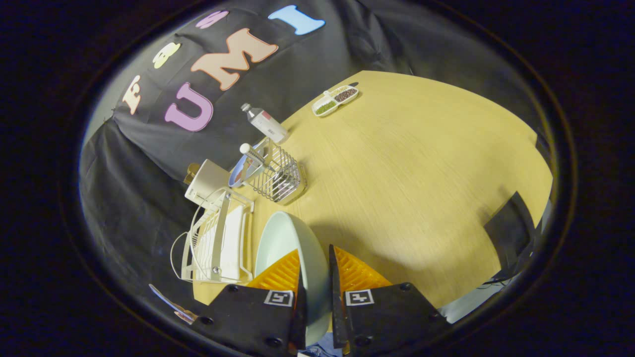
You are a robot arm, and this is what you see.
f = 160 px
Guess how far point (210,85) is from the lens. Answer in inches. 19.8 inches
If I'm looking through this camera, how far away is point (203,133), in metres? 0.700 metres
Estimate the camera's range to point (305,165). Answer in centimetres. 32.7 centimetres
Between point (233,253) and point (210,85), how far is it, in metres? 0.852 metres
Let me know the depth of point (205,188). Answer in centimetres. 47.9 centimetres
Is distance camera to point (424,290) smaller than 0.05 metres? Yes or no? No
